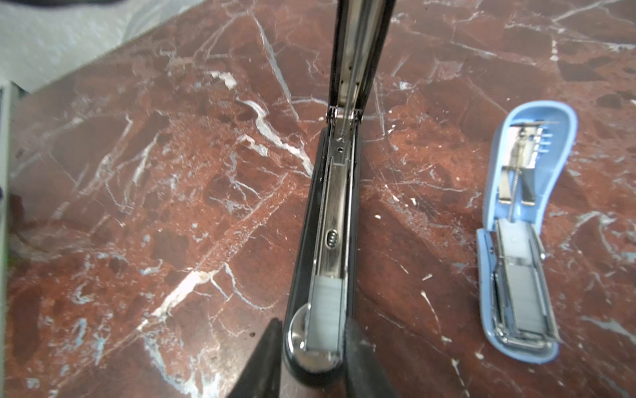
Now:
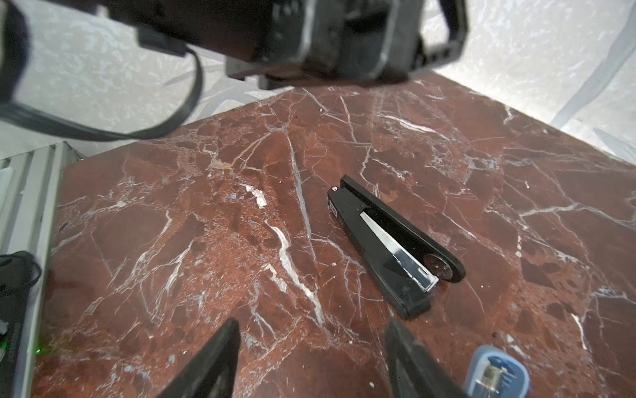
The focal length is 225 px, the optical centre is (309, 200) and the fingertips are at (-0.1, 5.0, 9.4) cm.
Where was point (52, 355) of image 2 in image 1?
[23, 259]
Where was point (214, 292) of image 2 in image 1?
[187, 172]
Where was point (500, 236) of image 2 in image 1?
[528, 46]
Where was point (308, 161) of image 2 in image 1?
[281, 33]
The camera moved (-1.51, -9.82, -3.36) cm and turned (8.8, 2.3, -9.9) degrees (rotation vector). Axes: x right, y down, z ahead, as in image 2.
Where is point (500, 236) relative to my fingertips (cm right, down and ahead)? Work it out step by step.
Same point in image 1: (528, 46)
Lens distortion: small, but non-square pixels can throw off triangulation
Depth by eye ≈ 25.3 cm
Right of the camera ≈ 21.6 cm
Down from the camera ≈ 3.8 cm
From the fingertips = (right, down, depth) − fingertips = (21.6, 3.8, 25.3) − (-0.1, 5.0, 9.4) = (21.7, -1.2, 15.9) cm
Is that point where the fingertips would close? no
